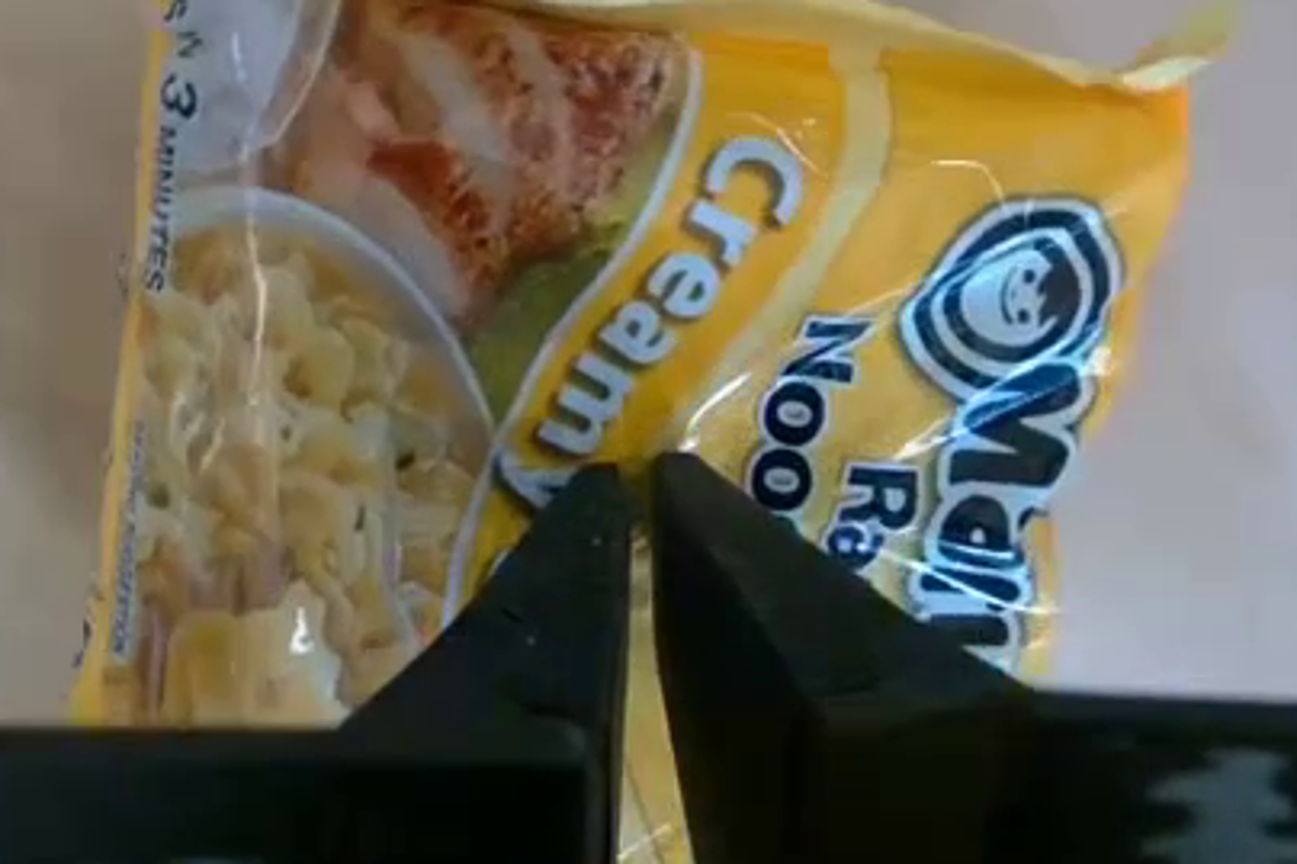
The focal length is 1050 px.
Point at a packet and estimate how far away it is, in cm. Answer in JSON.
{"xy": [723, 220], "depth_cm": 10.2}
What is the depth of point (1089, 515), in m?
0.144
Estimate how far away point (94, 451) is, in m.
0.129
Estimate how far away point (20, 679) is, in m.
0.132
